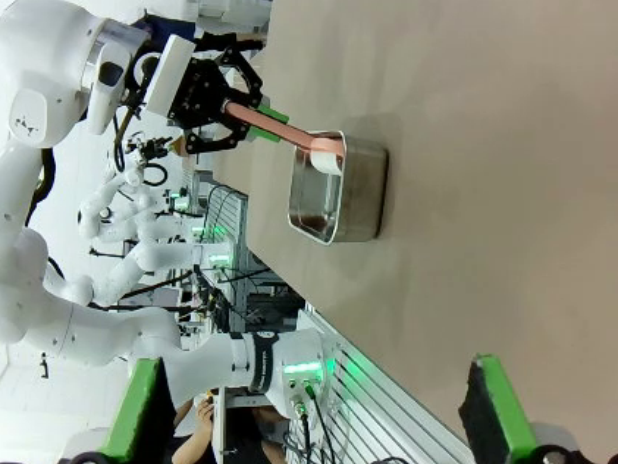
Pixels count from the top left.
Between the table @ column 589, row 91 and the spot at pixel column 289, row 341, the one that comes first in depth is the table @ column 589, row 91.
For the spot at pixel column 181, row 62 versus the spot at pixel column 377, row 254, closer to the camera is the spot at pixel column 181, row 62.
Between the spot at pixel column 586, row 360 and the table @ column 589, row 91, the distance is 17cm.
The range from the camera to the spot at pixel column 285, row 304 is 246cm.
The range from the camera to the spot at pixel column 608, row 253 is 29cm.
